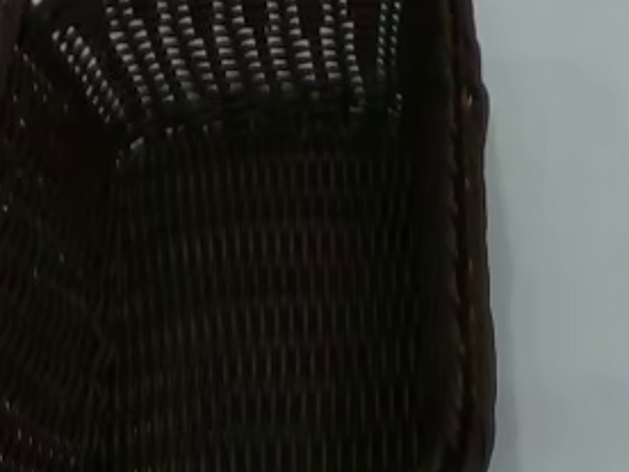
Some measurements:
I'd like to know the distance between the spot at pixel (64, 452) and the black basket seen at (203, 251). 10.9 cm.
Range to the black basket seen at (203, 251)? 59.0 cm.
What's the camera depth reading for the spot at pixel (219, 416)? 53.9 cm.
